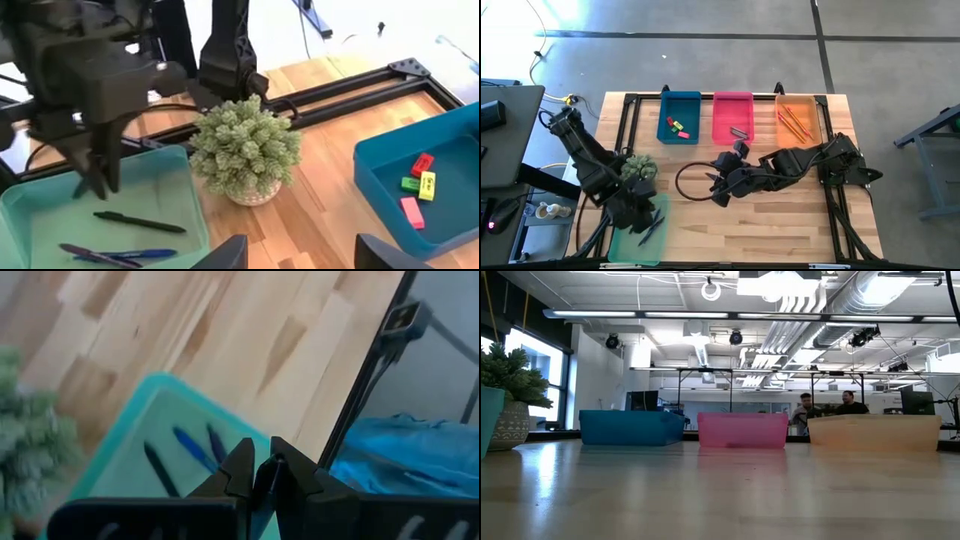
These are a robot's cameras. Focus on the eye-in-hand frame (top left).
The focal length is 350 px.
The approach depth from the fingertips to the pens at pixel (119, 255) is about 320mm.
Depth aside, aligning with the pens at pixel (119, 255) needs a move of 220mm to the left and 198mm down.
